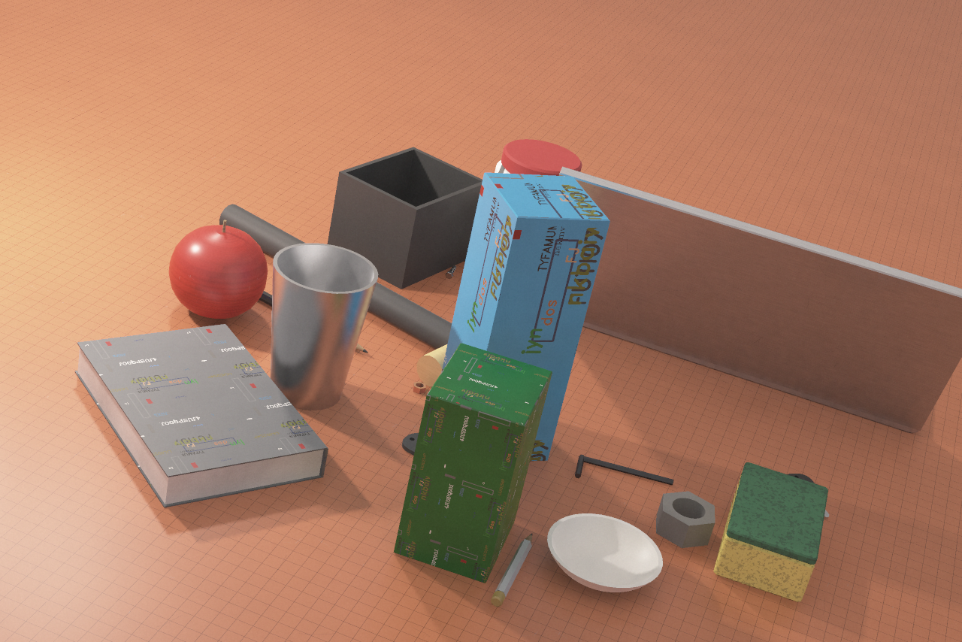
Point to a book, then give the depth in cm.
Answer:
(198, 414), 107.5 cm

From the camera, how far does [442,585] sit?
3.294 feet

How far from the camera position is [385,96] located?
69.53 inches

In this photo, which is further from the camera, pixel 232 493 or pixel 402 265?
pixel 402 265

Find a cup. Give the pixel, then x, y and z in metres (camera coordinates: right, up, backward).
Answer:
[317,320], at (-0.119, 0.000, -1.108)

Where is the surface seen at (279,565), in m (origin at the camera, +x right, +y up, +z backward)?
(-0.131, -0.159, -0.989)

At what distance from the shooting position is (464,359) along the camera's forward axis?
3.316 feet

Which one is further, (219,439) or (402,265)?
(402,265)

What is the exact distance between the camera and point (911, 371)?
123.2 centimetres

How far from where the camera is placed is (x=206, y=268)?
1203 millimetres

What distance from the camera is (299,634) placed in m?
0.935

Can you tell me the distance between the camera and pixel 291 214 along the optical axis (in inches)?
56.90

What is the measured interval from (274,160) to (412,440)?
0.500m

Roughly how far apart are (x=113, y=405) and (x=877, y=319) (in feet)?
1.915

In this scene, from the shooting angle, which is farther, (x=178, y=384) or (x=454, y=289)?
(x=454, y=289)

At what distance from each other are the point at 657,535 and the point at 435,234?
389 mm

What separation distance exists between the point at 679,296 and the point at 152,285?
1.445ft

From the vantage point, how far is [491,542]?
0.998m

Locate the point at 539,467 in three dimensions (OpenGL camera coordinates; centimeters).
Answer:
(4.4, -11.0, -115.0)
